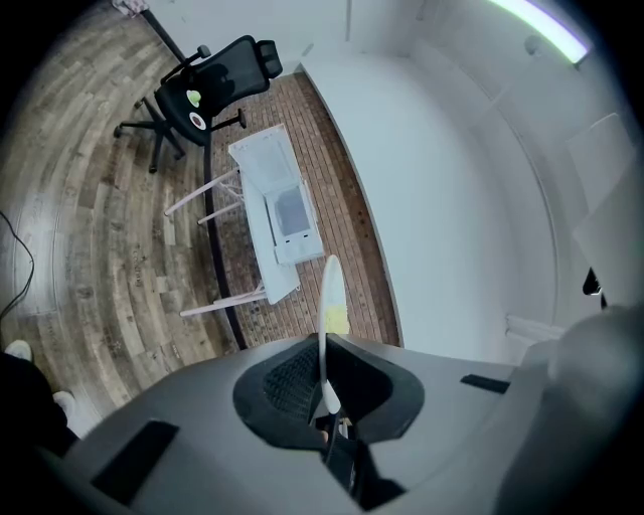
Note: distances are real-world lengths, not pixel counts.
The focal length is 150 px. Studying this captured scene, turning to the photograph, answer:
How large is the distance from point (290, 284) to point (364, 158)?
1134 mm

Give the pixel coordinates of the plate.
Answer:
(329, 301)

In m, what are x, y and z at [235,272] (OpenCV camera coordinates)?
(-0.769, 0.121, 1.242)

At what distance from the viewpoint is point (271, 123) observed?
4.240 ft

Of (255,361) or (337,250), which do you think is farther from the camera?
(337,250)

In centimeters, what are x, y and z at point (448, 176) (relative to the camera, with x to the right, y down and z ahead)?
(113.0, -74.0, 103.9)

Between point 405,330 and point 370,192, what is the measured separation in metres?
1.10

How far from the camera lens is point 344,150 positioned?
124.3 centimetres

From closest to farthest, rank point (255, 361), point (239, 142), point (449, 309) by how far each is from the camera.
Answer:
1. point (255, 361)
2. point (239, 142)
3. point (449, 309)

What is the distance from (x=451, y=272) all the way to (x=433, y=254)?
0.751 ft

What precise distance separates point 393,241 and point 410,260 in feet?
0.60

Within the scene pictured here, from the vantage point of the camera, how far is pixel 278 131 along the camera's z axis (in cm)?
47.9

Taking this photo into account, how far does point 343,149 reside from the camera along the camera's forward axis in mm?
1244

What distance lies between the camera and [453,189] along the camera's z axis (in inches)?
40.69

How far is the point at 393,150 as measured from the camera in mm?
1075

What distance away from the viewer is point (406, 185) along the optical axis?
106.0 centimetres

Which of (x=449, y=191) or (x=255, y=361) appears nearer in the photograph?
(x=255, y=361)

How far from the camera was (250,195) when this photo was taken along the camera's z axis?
0.66 meters
